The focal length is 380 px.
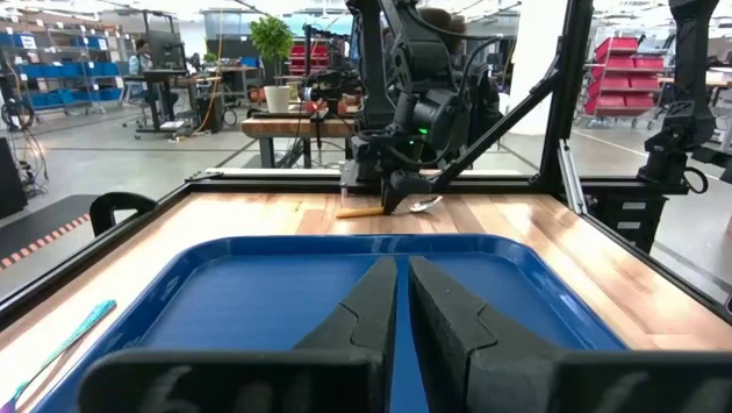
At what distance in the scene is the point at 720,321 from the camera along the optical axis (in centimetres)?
37.5

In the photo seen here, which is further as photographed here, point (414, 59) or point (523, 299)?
point (414, 59)

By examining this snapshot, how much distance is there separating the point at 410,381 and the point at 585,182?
2.122 feet

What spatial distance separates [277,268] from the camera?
0.48 m

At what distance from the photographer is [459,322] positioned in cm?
6.7

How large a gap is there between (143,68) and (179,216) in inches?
217.44

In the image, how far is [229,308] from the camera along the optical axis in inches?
15.69

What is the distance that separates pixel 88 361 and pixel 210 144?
15.970 ft

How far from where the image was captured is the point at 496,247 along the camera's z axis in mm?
498

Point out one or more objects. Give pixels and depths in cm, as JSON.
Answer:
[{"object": "metal bowl", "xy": [429, 205], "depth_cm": 69.4}]

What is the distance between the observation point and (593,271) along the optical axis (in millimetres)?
472

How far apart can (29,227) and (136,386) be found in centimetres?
349.3

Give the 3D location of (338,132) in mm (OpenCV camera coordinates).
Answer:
(-125, -341, 1737)

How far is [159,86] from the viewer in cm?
521.1

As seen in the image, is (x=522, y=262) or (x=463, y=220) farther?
(x=463, y=220)

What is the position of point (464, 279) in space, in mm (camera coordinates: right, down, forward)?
(117, 87, 444)

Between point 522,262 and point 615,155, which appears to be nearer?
point 522,262

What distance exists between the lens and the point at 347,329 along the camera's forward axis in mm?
64
